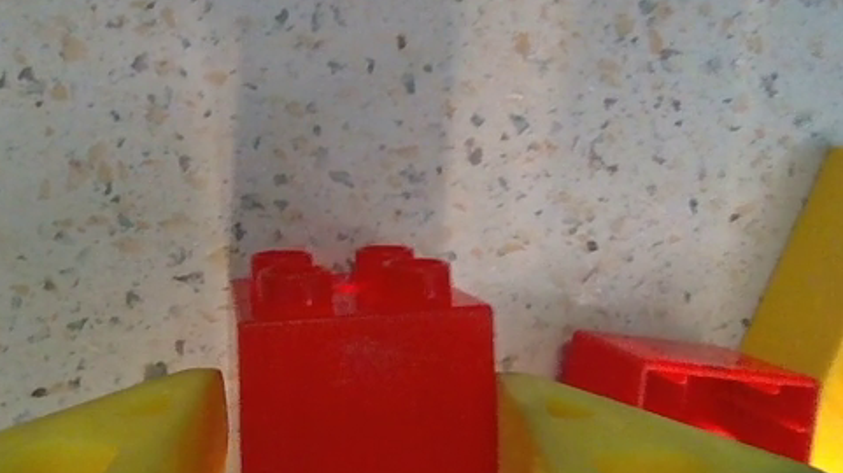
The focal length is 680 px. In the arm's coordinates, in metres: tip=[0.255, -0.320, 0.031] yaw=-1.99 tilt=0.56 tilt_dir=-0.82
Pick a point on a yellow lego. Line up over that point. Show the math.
Yellow lego: pixel (829, 317)
Where the gripper would land: (354, 409)
Gap right in the picture: about 0.083 m
Gap up in the picture: about 0.008 m
Picture right, in the arm's axes = (cos(yaw), sin(yaw)) = (cos(-1.99), sin(-1.99)) = (-0.407, -0.913)
Picture up, in the arm's axes = (-sin(yaw), cos(yaw)) = (0.913, -0.407)
Move = gap right * picture right + gap up * picture up = 0.083 * (-0.407, -0.913) + 0.008 * (0.913, -0.407) = (-0.026, -0.079) m
Target = tip + move = (0.255, -0.320) + (-0.026, -0.079) = (0.229, -0.399) m
Distance to move = sqrt((-0.026)^2 + (-0.079)^2) = 0.083 m
Lined up before the move (within 0.02 m)? 0.083 >= 0.02, so no
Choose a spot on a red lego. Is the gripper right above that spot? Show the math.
Red lego: pixel (367, 365)
Where the gripper would land: (354, 409)
Gap right in the picture: about -0.001 m
Gap up in the picture: about 0.009 m
Picture right, in the arm's axes = (cos(yaw), sin(yaw)) = (cos(-1.99), sin(-1.99)) = (-0.407, -0.913)
Picture up, in the arm's axes = (-sin(yaw), cos(yaw)) = (0.913, -0.407)
Move = gap right * picture right + gap up * picture up = -0.001 * (-0.407, -0.913) + 0.009 * (0.913, -0.407) = (0.009, -0.003) m
Target = tip + move = (0.255, -0.320) + (0.009, -0.003) = (0.264, -0.323) m
Distance to move = sqrt(0.009^2 + (-0.003)^2) = 0.009 m
Lined up (within 0.02 m)? 0.009 < 0.02, so yes
